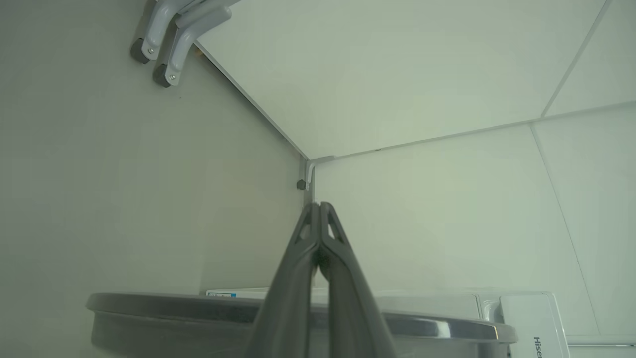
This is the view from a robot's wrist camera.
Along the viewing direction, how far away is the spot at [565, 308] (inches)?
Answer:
28.2 inches
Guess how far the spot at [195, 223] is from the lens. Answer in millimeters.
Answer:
686 millimeters
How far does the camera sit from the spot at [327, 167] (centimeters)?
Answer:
129.9 centimeters
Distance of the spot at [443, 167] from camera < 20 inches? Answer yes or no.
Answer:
no
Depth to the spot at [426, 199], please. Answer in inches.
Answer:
40.5 inches
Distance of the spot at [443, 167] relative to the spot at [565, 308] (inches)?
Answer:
23.9 inches
